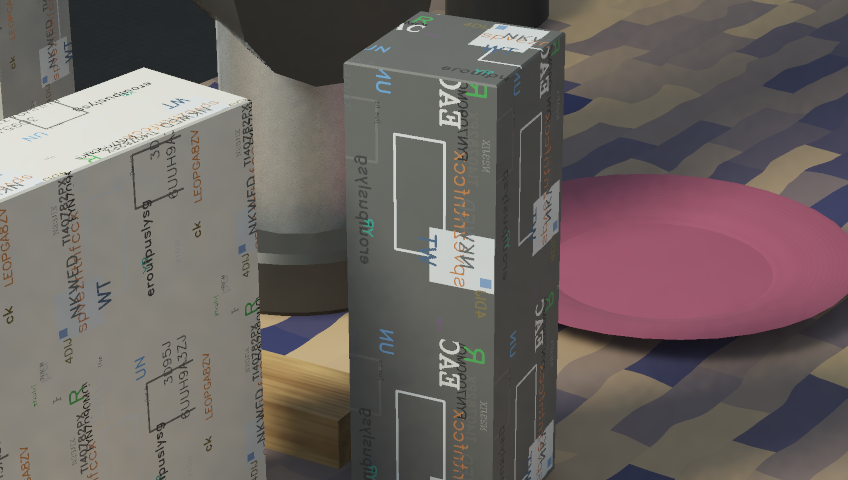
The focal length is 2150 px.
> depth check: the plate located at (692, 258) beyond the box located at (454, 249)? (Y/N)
Y
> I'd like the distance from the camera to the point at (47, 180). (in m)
0.772 m
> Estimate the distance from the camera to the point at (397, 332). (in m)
0.887 m
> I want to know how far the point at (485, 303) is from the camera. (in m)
0.863 m
